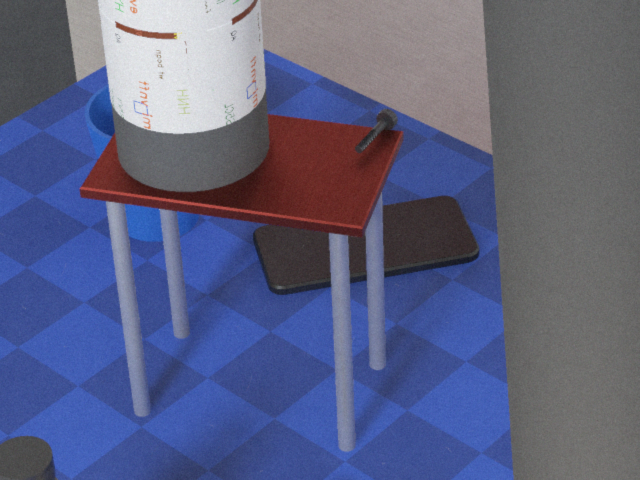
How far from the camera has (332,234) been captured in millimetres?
1044

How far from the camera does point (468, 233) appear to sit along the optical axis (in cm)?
129.6

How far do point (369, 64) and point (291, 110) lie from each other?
170.2 centimetres

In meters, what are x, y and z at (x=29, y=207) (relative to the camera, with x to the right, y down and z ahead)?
(-0.208, -0.023, 1.352)

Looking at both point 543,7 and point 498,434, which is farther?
point 498,434

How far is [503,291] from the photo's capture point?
23.84 inches

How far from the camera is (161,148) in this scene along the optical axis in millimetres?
1045

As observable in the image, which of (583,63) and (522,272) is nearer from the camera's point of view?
(583,63)

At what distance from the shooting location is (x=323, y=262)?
4.191ft

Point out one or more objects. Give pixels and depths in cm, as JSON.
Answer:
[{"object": "phone", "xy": [405, 246], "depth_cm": 128.8}]

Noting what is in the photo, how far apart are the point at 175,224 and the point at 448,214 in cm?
22.5

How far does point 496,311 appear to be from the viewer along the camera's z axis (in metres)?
1.243

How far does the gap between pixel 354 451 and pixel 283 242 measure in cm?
20.2

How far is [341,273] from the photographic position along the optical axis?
1.060 m

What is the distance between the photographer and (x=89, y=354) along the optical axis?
4.020 feet

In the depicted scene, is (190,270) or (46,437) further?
(190,270)

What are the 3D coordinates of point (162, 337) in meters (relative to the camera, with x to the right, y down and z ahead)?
(-0.103, 0.064, 1.236)

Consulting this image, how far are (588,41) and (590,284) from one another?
8.6 centimetres
